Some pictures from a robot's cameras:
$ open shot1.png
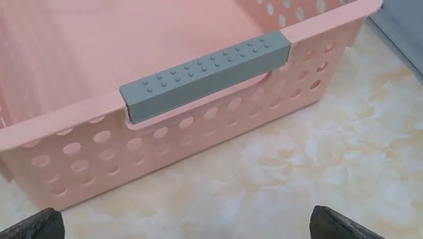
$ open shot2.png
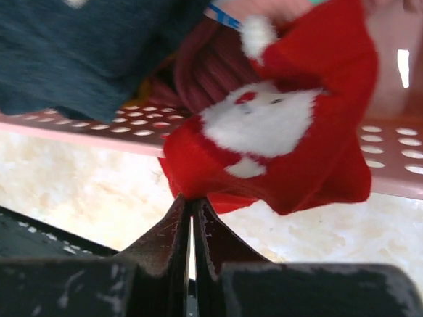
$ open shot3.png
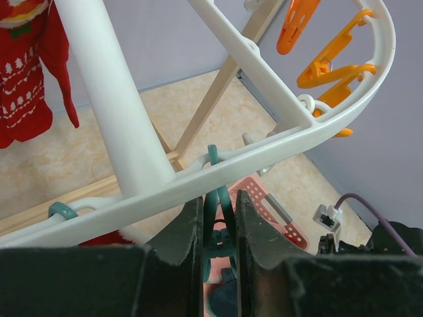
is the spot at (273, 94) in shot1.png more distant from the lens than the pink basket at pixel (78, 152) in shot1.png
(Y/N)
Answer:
Y
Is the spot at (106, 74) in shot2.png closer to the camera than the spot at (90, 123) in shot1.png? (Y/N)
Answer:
Y
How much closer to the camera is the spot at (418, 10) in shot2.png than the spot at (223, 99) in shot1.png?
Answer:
4.5 in
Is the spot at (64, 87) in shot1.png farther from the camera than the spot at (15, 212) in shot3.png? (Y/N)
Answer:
N
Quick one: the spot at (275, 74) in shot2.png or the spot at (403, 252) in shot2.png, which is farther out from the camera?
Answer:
the spot at (403, 252) in shot2.png
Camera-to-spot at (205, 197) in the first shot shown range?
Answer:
9.3 in
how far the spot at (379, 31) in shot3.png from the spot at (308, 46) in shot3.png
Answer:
27.8 in
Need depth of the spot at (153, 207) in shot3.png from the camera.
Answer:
4.3 in
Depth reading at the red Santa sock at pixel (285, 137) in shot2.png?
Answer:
4.1 in
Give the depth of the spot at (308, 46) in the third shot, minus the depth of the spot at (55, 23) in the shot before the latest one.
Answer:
28.7 in
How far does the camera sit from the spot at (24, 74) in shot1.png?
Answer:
11.7 in
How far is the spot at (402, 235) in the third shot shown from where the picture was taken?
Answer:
16.1 in
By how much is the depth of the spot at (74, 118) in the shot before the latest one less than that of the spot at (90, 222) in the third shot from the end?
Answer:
2.1 in
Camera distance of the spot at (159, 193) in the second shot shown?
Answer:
10.2 in
